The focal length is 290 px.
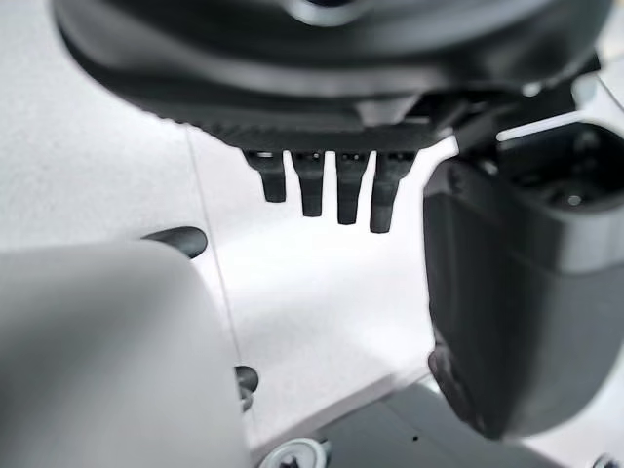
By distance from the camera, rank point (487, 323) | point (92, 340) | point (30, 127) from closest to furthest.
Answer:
point (487, 323) → point (92, 340) → point (30, 127)

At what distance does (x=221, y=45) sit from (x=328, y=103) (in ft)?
0.064

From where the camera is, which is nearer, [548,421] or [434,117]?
[434,117]

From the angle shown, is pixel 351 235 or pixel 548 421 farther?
pixel 351 235

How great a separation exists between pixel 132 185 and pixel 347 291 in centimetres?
46.3

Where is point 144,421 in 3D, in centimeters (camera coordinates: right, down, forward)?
(-8.8, 8.5, 14.2)

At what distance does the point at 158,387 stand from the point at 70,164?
1.599 ft

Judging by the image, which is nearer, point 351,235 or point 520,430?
point 520,430

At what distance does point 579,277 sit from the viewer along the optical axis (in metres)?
0.070

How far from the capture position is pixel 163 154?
52.2 centimetres

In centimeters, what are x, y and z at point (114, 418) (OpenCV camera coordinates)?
(-9.0, 7.3, 12.5)

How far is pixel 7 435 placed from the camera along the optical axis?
0.093 meters

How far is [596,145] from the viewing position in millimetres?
66

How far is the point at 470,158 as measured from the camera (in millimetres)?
79

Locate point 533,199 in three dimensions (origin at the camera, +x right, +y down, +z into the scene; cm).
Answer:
(4.6, -1.0, 6.7)

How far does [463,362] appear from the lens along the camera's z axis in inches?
4.17

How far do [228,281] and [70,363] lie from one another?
452mm

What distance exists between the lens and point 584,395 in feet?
0.304

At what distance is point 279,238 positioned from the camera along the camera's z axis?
0.607 meters

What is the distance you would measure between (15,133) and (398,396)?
85.6 centimetres

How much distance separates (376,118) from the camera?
61 mm

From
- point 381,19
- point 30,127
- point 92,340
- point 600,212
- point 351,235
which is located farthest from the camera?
point 351,235

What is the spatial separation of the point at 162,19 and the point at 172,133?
0.564m
